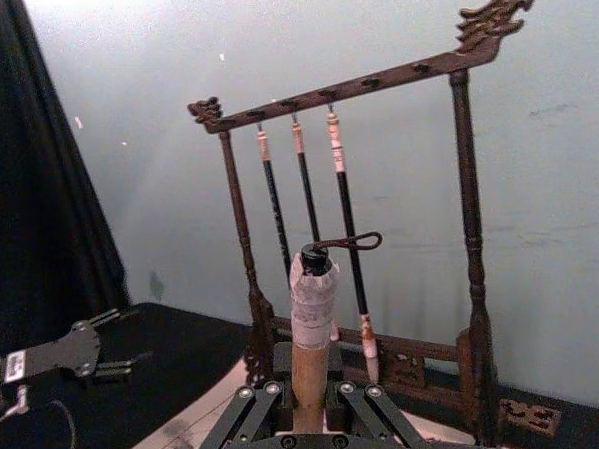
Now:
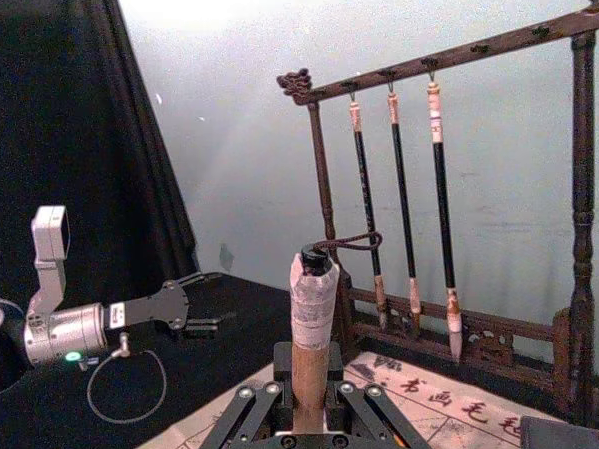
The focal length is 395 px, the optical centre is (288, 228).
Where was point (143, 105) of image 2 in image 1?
[62, 129]
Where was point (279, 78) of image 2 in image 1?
[190, 106]
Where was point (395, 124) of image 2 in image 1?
[301, 153]
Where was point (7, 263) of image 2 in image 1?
out of view
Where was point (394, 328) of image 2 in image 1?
hidden
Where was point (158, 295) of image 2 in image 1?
[66, 339]
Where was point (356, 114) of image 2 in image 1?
[264, 143]
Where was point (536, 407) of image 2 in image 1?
[449, 425]
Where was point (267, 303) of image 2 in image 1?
[198, 333]
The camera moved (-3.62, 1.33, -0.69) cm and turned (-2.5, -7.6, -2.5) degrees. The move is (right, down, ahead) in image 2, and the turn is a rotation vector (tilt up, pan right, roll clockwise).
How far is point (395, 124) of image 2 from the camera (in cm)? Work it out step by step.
Same point in image 1: (301, 153)
Lens distortion: small
With the camera's turn undone = (301, 153) rotated by (2.5, 7.6, 2.5) degrees = (358, 136)
Parallax in x = 358 - 395 = -37 px
Pixels from centre = 358 - 288 = 70 px
Depth = (focal length * move right - pixels from centre * move ahead) / parallax = (395 * (-3.62) - 70 * (-0.69)) / (-37) = (-1429.9 - (-48.3)) / (-37) = -1381.6 / (-37) = 37.3 cm
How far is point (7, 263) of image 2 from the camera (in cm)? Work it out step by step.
Same point in image 1: out of view, so can't triangulate
Estimated depth ~ 84.5 cm
